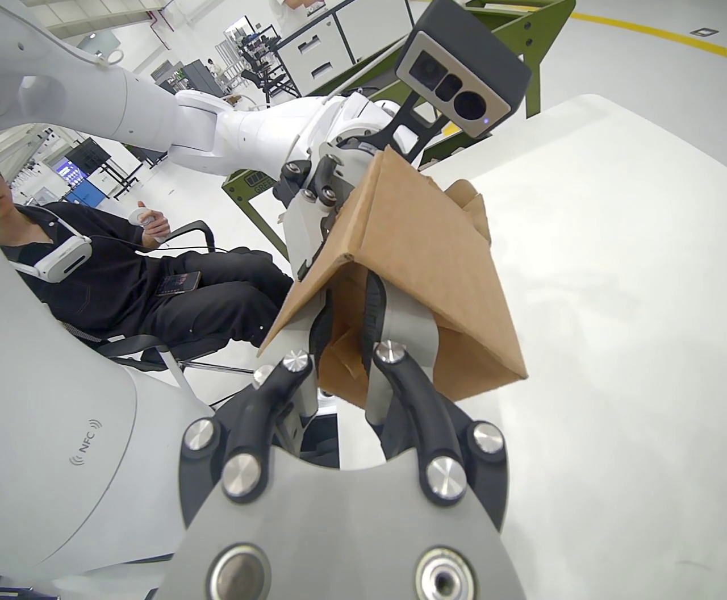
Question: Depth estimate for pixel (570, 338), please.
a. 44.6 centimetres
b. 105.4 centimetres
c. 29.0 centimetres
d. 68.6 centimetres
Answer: c

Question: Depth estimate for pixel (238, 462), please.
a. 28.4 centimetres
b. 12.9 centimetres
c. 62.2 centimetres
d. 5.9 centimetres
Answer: d

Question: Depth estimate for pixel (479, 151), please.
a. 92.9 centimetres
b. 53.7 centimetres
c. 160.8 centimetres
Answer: b

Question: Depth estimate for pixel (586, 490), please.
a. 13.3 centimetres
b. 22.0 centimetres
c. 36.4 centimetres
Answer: b

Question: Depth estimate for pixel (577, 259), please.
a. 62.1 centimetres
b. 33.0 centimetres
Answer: b

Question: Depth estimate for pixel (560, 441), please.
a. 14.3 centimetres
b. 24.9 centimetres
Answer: b

